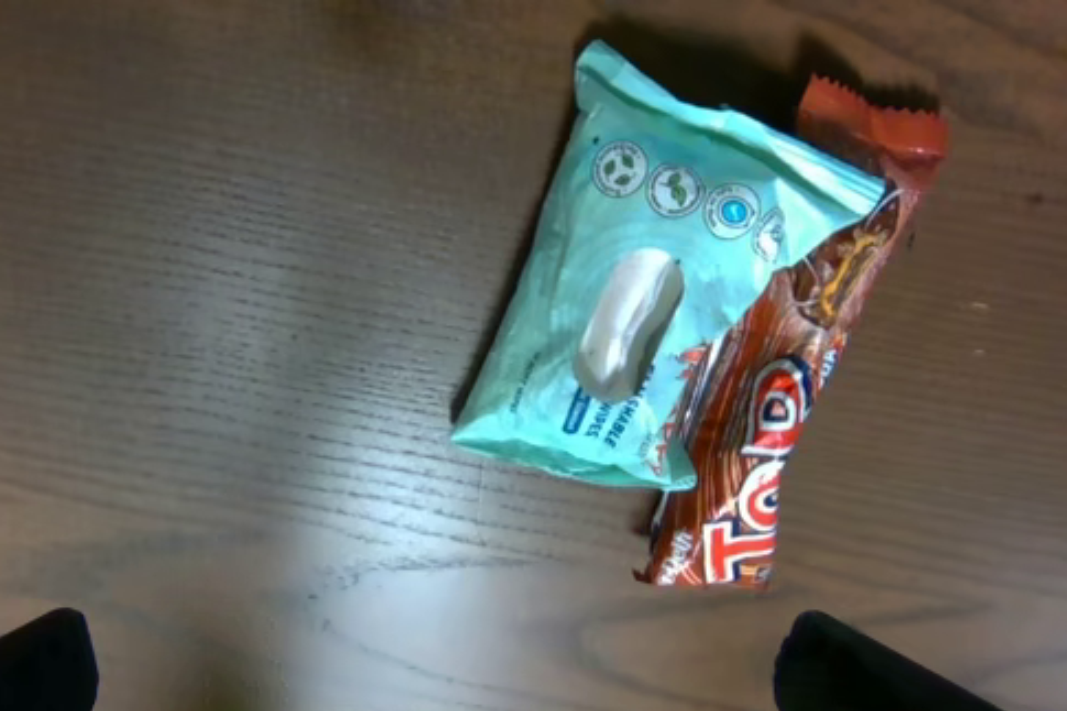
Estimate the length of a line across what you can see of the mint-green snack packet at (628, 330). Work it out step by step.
Real size ≈ 11.4 cm
Edge pixels: (558, 474), (736, 112)
Size in pixels = √((736 - 558)² + (474 - 112)²) = 403 px
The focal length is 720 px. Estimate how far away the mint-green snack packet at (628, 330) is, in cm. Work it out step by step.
Depth = focal length · real size / size in pixels = 720 · 11.4 / 403 = 20.4 cm
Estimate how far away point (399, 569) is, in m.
0.281
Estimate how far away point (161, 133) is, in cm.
20.2
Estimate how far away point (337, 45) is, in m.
0.193
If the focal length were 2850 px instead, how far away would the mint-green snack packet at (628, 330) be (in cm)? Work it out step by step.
Depth = focal length · real size / size in pixels = 2850 · 11.4 / 403 = 80.6 cm
